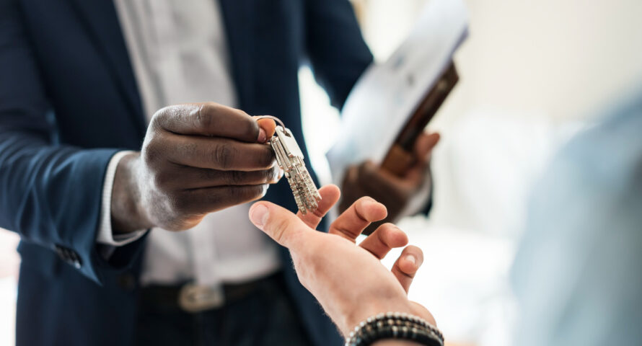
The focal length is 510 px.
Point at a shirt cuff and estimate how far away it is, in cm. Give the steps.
Position in the image: (107, 211)
Endpoints: (112, 156), (114, 246)
Apparent size = √((114 - 112)² + (246 - 156)²) = 90 px
True size ≈ 7.3 cm
Distance from the camera = focal length · true size / apparent size = 510 · 7.3 / 90 = 41.4 cm
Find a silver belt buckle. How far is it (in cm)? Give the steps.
Position in the image: (200, 298)
Endpoints: (178, 298), (224, 296)
Apparent size = √((224 - 178)² + (298 - 296)²) = 46 px
True size ≈ 5.2 cm
Distance from the camera = focal length · true size / apparent size = 510 · 5.2 / 46 = 57.7 cm
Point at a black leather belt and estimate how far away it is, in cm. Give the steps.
Position in the image: (202, 294)
Endpoints: (141, 301), (281, 284)
Apparent size = √((281 - 141)² + (301 - 284)²) = 141 px
True size ≈ 16.0 cm
Distance from the camera = focal length · true size / apparent size = 510 · 16.0 / 141 = 57.9 cm
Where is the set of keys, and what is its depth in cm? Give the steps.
Position in the image: (294, 168)
Endpoints: (270, 115), (312, 210)
Apparent size = √((312 - 270)² + (210 - 115)²) = 104 px
True size ≈ 6.9 cm
Distance from the camera = focal length · true size / apparent size = 510 · 6.9 / 104 = 33.8 cm
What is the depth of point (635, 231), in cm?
53.8
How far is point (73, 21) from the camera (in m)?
0.469
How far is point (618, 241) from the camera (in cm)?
55.5
